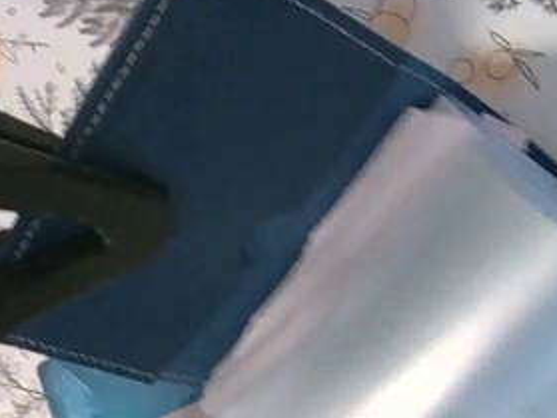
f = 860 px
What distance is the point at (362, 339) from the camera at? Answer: approximately 18.3 cm
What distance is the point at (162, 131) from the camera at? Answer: approximately 18.2 cm
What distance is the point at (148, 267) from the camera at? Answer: approximately 19.9 cm
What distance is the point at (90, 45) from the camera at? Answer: approximately 28.8 cm
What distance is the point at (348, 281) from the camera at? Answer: approximately 18.9 cm
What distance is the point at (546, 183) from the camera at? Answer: approximately 17.7 cm
